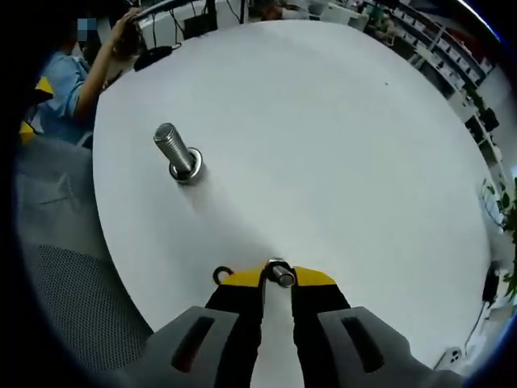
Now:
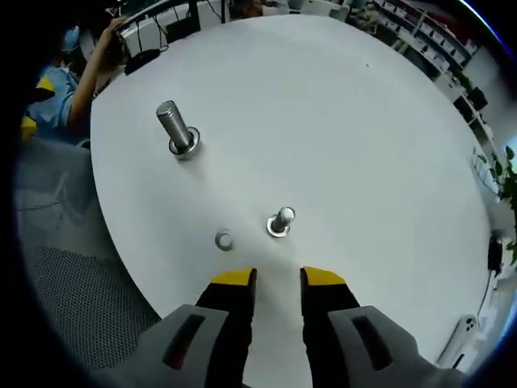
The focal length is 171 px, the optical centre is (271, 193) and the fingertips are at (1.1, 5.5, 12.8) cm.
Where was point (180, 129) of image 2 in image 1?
[181, 154]
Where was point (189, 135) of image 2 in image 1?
[191, 158]
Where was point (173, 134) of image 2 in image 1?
[172, 159]
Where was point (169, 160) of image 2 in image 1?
[169, 183]
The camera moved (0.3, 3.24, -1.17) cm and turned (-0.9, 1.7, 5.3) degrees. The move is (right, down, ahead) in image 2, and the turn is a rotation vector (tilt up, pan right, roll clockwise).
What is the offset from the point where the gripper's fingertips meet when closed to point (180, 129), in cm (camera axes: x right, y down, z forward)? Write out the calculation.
Same point in image 1: (181, 154)
Lens distortion: too large to triangulate
Depth by eye ≈ 13.4 cm
Right of the camera ≈ -8.4 cm
Down from the camera ≈ -5.9 cm
From the fingertips = (right, down, depth) - fingertips = (-8.4, -5.9, 13.4) - (1.1, 5.5, 12.8) = (-9.5, -11.4, 0.6) cm
Would closing now pinch that exact spot? no
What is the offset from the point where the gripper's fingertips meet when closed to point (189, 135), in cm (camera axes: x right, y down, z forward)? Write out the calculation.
Same point in image 1: (191, 158)
Lens distortion: too large to triangulate
Depth by eye ≈ 15.0 cm
Right of the camera ≈ -8.2 cm
Down from the camera ≈ -5.8 cm
From the fingertips = (right, down, depth) - fingertips = (-8.2, -5.8, 15.0) - (1.1, 5.5, 12.8) = (-9.3, -11.3, 2.2) cm
Would closing now pinch that exact spot? no
